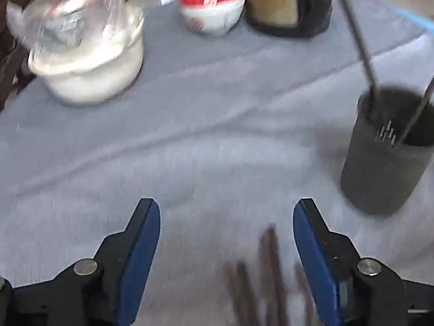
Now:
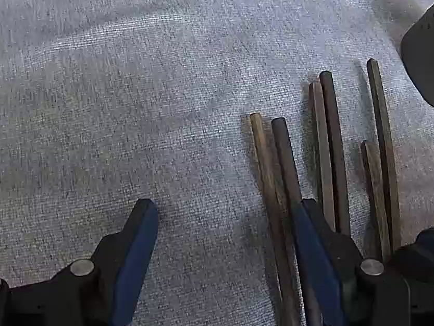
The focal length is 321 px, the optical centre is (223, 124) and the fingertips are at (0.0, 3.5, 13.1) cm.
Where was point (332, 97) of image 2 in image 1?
[277, 241]
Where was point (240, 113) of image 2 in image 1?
[221, 262]
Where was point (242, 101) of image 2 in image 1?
[221, 256]
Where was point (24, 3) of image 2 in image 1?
[93, 210]
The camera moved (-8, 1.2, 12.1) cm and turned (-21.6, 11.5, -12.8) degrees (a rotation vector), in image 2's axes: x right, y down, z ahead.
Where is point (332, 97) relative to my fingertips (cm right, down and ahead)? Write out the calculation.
In image 1: (277, 241)
Lens distortion: small
Corrected for the turn = (277, 241) rotated by (21.6, -11.5, 12.8) degrees = (198, 117)
Parallax in x = 198 - 332 = -134 px
Pixels from centre = 198 - 223 = -25 px
Depth = (focal length * move right - pixels from centre * move ahead) / parallax = (321 * (-8) - (-25) * 12.1) / (-134) = (-2568 - (-302.5)) / (-134) = -2265.5 / (-134) = 16.9 cm
Right of the camera: about 6.0 cm
Down from the camera: about -1.5 cm
Offset = (right, down, depth) - fingertips = (6.0, -1.5, 16.9) - (0.0, 3.5, 13.1) = (6.0, -5.0, 3.8) cm
Between the fingers? no
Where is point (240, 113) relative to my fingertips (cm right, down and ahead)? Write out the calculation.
In image 1: (221, 262)
Lens distortion: noticeable, but triangulation still works here
Corrected for the turn = (221, 262) rotated by (21.6, -11.5, 12.8) degrees = (142, 125)
Parallax in x = 142 - 240 = -98 px
Pixels from centre = 142 - 223 = -81 px
Depth = (focal length * move right - pixels from centre * move ahead) / parallax = (321 * (-8) - (-81) * 12.1) / (-98) = (-2568 - (-980.1)) / (-98) = -1587.9 / (-98) = 16.2 cm
Right of the camera = (x - centre x) * depth / focal length = (240 - 223) * 16.2 / 321 = 0.9 cm
Down from the camera = (y - centre y) * depth / focal length = (113 - 124) * 16.2 / 321 = -0.6 cm
Offset = (right, down, depth) - fingertips = (0.9, -0.6, 16.2) - (0.0, 3.5, 13.1) = (0.9, -4.1, 3.1) cm
Between the fingers? no
